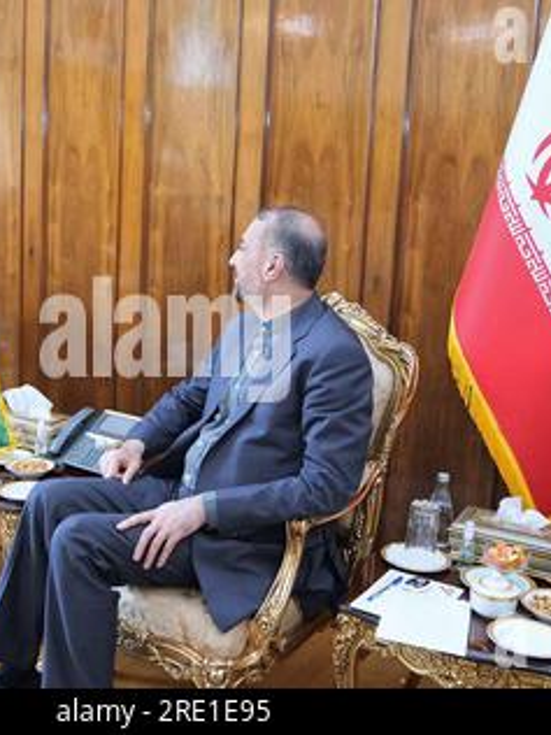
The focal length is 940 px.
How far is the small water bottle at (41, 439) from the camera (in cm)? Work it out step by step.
Endpoints: (44, 417), (41, 455)
Real size: about 11.3 cm
Size in the image = sqrt((44 - 41)^2 + (455 - 417)^2) = 38 px
Distance = focal length * real size / size in the image = 940 * 11.3 / 38 = 279.5 cm
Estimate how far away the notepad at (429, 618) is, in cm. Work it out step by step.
Endpoints: (381, 610), (470, 629)
Real size: about 18.4 cm
Size in the image = sqrt((470 - 381)^2 + (629 - 610)^2) = 91 px
Distance = focal length * real size / size in the image = 940 * 18.4 / 91 = 190.1 cm
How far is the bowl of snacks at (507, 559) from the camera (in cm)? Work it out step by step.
Endpoints: (483, 552), (527, 562)
Real size: about 10.2 cm
Size in the image = sqrt((527 - 483)^2 + (562 - 552)^2) = 45 px
Distance = focal length * real size / size in the image = 940 * 10.2 / 45 = 213.1 cm
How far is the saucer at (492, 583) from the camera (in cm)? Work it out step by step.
Endpoints: (460, 574), (534, 585)
Real size: about 16.5 cm
Size in the image = sqrt((534 - 460)^2 + (585 - 574)^2) = 75 px
Distance = focal length * real size / size in the image = 940 * 16.5 / 75 = 206.8 cm
